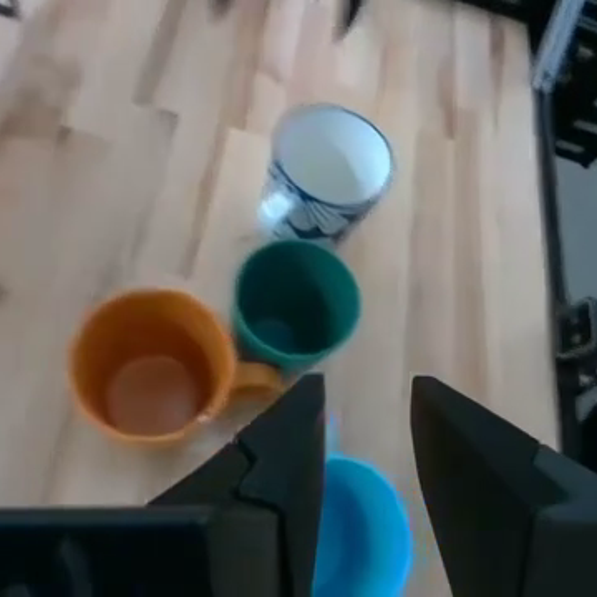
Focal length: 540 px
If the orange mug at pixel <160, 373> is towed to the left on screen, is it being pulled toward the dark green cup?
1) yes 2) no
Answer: 2) no
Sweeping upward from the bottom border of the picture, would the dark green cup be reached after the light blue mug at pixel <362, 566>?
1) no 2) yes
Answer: 2) yes
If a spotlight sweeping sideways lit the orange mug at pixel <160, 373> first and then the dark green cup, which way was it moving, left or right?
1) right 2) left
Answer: 1) right
